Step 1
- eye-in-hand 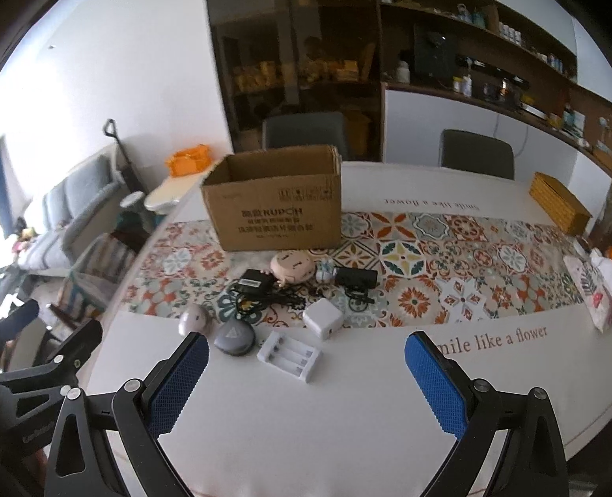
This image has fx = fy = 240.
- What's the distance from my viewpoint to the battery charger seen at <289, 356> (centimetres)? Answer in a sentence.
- The camera sees the battery charger seen at <289, 356> at a depth of 30.0 centimeters.
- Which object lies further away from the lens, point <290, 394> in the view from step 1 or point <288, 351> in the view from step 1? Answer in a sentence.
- Of point <290, 394> in the view from step 1 and point <288, 351> in the view from step 1, the more distant from the viewpoint is point <288, 351> in the view from step 1.
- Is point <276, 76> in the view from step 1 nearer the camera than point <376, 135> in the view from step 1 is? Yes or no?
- yes
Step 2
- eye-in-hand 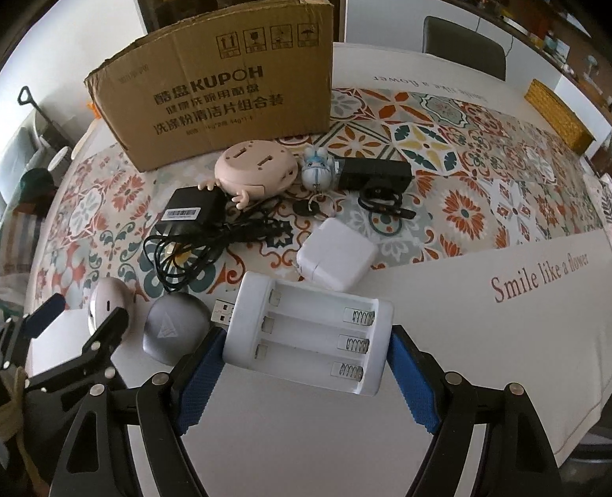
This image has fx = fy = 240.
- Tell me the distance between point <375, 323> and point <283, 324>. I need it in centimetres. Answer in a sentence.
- The 3D distance between point <375, 323> and point <283, 324> comes to 4.2 centimeters.
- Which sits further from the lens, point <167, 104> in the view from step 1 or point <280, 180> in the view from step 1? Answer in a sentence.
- Between point <280, 180> in the view from step 1 and point <167, 104> in the view from step 1, the one lying at greater depth is point <167, 104> in the view from step 1.
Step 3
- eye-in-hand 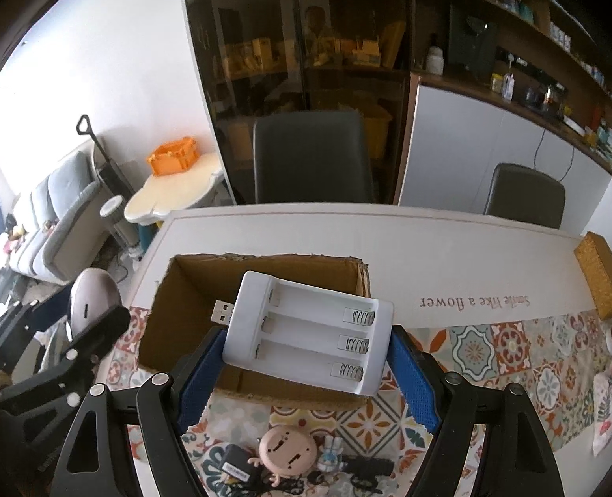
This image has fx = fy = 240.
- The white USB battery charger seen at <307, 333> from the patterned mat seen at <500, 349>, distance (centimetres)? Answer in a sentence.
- The white USB battery charger seen at <307, 333> and the patterned mat seen at <500, 349> are 40.6 centimeters apart.
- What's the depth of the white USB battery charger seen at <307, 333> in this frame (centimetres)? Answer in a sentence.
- The white USB battery charger seen at <307, 333> sits 10.6 centimeters from the camera.
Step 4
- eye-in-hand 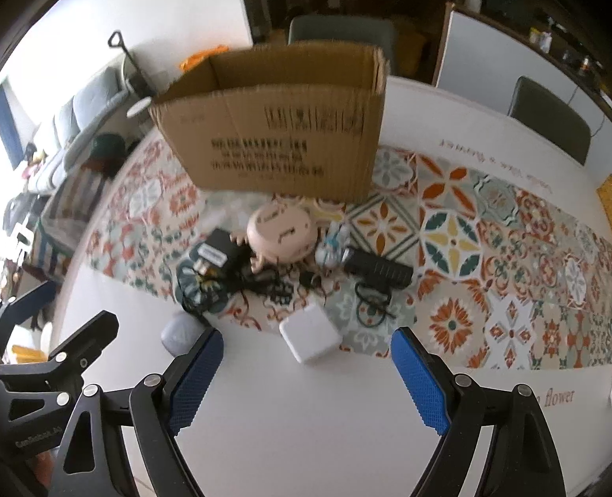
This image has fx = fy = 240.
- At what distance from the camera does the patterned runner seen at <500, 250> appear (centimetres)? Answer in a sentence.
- The z-distance from the camera to the patterned runner seen at <500, 250> is 24.2 centimeters.
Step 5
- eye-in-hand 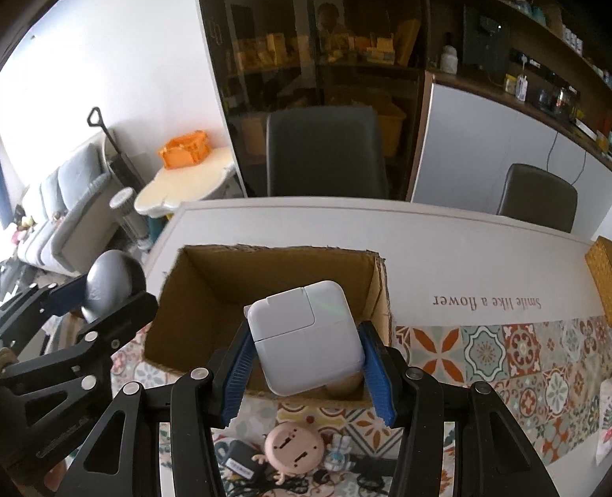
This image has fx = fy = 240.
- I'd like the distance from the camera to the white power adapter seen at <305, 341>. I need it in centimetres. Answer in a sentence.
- Relative to the camera, the white power adapter seen at <305, 341> sits at a depth of 9.4 centimeters.
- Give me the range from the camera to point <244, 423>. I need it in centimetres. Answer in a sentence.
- The estimated depth of point <244, 423> from the camera is 26.1 centimeters.
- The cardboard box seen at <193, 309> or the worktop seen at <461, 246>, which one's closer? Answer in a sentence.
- Between the worktop seen at <461, 246> and the cardboard box seen at <193, 309>, the one that comes first in depth is the cardboard box.
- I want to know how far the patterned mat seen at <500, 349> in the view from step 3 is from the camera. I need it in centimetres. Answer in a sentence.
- Along the camera's viewing axis, the patterned mat seen at <500, 349> in the view from step 3 is 29.2 centimeters out.
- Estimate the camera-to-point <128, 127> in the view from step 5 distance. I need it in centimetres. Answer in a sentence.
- The estimated depth of point <128, 127> in the view from step 5 from the camera is 128.5 centimeters.
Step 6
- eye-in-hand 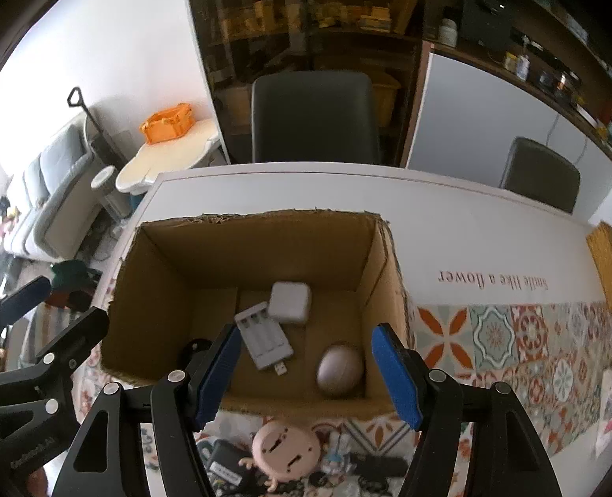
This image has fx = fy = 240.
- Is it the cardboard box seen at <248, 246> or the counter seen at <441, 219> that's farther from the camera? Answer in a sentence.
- Looking at the cardboard box seen at <248, 246> and the counter seen at <441, 219>, the one further back is the counter.
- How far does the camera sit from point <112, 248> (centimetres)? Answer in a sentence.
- Point <112, 248> has a depth from the camera of 135.4 centimeters.
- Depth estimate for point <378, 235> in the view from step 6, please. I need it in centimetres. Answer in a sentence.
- From the lens, point <378, 235> in the view from step 6 is about 19.1 centimeters away.
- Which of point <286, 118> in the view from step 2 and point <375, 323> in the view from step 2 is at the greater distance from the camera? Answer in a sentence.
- From the camera's viewpoint, the farther of point <286, 118> in the view from step 2 and point <375, 323> in the view from step 2 is point <286, 118> in the view from step 2.
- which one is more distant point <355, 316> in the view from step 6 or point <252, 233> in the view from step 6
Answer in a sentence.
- Of point <355, 316> in the view from step 6 and point <252, 233> in the view from step 6, the more distant from the viewpoint is point <355, 316> in the view from step 6.
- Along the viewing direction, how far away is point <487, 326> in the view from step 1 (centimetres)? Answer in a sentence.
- In camera coordinates, point <487, 326> in the view from step 1 has a depth of 29.1 centimeters.
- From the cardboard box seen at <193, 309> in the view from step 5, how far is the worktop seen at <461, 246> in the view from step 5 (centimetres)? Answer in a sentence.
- A string stretched from the cardboard box seen at <193, 309> in the view from step 5 to the worktop seen at <461, 246> in the view from step 5 would measure 49.5 centimeters.
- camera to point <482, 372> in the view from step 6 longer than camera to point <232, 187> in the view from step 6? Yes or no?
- no
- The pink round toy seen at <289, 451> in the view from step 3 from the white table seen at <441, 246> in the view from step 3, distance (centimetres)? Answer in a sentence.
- From the pink round toy seen at <289, 451> in the view from step 3 to the white table seen at <441, 246> in the view from step 3 it is 45.6 centimeters.
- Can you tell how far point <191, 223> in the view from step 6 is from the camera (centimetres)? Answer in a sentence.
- The range from the camera to point <191, 223> in the view from step 6 is 20.2 centimeters.
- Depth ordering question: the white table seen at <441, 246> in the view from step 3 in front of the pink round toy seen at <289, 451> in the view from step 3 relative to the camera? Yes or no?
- no
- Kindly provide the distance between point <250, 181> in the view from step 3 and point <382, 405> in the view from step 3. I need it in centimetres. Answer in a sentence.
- Between point <250, 181> in the view from step 3 and point <382, 405> in the view from step 3, the distance is 119.3 centimeters.
